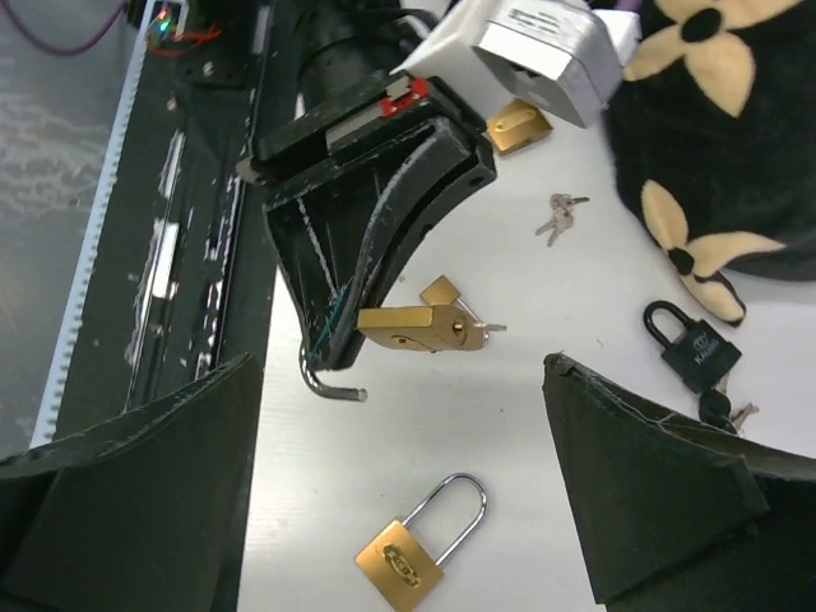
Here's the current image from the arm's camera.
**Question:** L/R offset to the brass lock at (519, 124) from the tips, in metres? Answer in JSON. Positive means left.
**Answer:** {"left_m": -0.119}

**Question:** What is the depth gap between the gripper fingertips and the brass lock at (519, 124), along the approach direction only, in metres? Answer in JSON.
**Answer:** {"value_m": 0.391}

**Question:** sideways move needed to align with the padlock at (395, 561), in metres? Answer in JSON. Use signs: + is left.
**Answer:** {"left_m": 0.007}

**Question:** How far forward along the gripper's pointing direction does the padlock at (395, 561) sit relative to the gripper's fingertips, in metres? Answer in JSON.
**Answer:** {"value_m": 0.007}

